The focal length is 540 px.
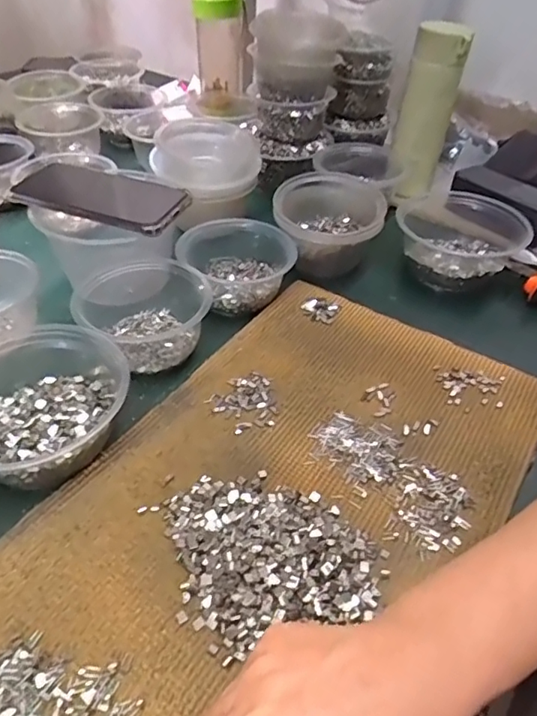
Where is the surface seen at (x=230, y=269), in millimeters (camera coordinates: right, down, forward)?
(-40, -94, 570)

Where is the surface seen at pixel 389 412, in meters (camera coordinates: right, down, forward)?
(0.098, 0.044, 0.433)

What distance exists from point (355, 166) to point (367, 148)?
25 millimetres

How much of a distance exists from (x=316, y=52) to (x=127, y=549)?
21.42 inches

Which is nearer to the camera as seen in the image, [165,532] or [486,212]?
[165,532]

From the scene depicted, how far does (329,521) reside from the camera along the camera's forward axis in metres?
0.35

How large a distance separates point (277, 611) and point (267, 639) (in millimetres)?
64

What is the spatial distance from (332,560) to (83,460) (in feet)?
0.60

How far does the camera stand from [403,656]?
222 millimetres

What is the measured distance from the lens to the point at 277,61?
0.63 meters

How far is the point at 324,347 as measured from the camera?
1.616ft

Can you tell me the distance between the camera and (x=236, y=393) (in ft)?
1.45

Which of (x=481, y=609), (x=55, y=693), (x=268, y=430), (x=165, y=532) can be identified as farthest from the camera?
(x=268, y=430)

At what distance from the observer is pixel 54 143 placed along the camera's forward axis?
2.464 ft

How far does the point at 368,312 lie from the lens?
1.722ft

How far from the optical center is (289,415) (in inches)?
16.86

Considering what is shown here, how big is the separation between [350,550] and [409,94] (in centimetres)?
55.5

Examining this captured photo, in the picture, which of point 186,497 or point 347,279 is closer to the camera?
point 186,497

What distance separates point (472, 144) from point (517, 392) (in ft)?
1.48

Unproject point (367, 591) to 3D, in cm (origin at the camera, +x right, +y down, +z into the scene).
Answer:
(6.0, 14.1, 32.4)

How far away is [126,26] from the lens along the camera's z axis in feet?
3.76

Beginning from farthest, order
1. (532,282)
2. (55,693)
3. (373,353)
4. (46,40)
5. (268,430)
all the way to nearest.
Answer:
1. (46,40)
2. (532,282)
3. (373,353)
4. (268,430)
5. (55,693)

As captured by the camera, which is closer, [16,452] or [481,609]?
[481,609]
